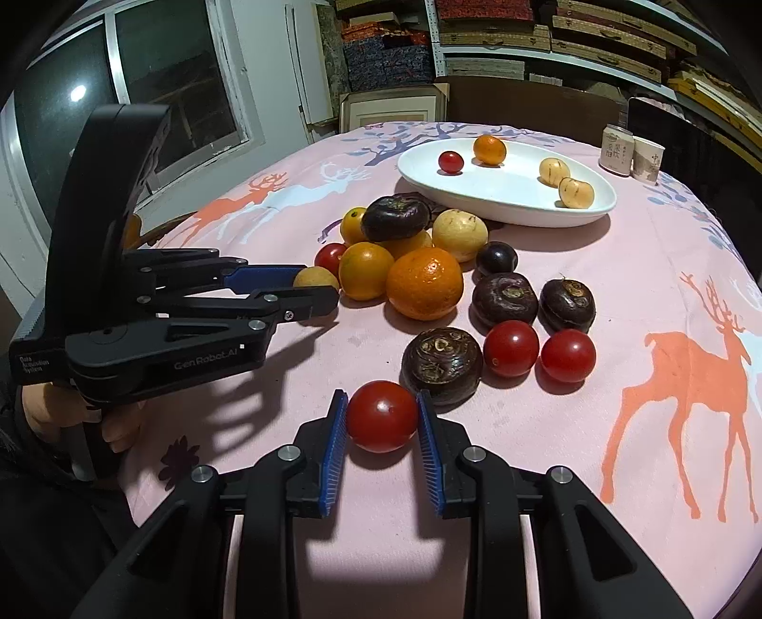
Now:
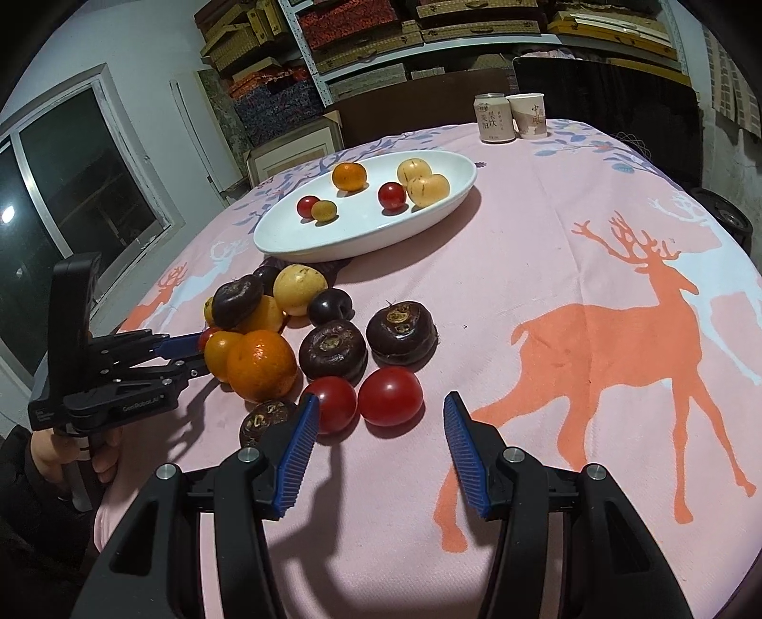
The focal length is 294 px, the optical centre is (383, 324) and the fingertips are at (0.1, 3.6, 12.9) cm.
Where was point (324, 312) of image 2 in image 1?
[499, 262]
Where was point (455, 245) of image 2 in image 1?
[595, 250]
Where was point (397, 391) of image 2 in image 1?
[581, 352]
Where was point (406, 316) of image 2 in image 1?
[581, 293]
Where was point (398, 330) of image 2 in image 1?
[577, 302]
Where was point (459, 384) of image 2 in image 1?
[611, 363]
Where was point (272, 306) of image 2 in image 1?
[428, 242]
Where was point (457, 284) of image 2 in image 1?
[602, 284]
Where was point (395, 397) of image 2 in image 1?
[578, 357]
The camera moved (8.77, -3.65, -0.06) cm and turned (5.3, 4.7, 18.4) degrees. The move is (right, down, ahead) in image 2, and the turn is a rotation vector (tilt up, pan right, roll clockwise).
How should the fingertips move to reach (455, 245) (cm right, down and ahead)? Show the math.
Same point in image 1: (595, 250)
Lens distortion: too large to triangulate
Estimated depth ≈ 22.9 cm
Right of the camera ≈ 5.8 cm
Down from the camera ≈ -6.4 cm
Offset = (right, down, depth) - fingertips = (5.8, -6.4, 22.9) - (0.1, 3.6, 12.9) = (5.7, -10.0, 10.0) cm
Between the fingers? no
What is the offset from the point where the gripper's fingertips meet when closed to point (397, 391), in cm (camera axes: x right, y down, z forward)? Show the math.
Same point in image 1: (581, 352)
Lens distortion: too large to triangulate
Estimated depth ≈ 13.1 cm
Right of the camera = (x - centre x) · depth / focal length = (397 - 383) · 13.1 / 294 = 0.6 cm
Down from the camera = (y - centre y) · depth / focal length = (391 - 324) · 13.1 / 294 = 3.0 cm
Offset = (right, down, depth) - fingertips = (0.6, 3.0, 13.1) - (0.1, 3.6, 12.9) = (0.5, -0.6, 0.2) cm
Between the fingers? yes
